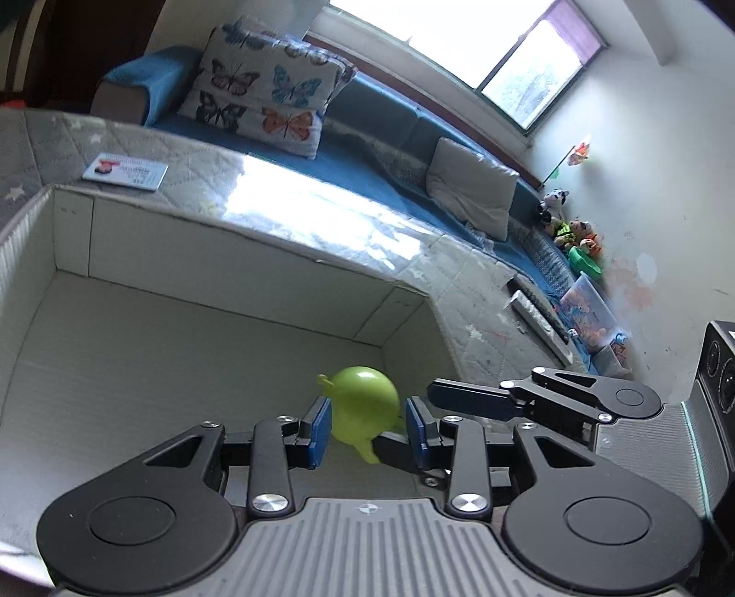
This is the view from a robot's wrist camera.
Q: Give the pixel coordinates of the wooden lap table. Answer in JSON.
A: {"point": null}
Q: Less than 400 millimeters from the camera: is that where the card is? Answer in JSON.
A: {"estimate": true}
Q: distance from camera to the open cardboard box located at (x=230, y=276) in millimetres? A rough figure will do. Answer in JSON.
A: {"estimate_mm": 204}
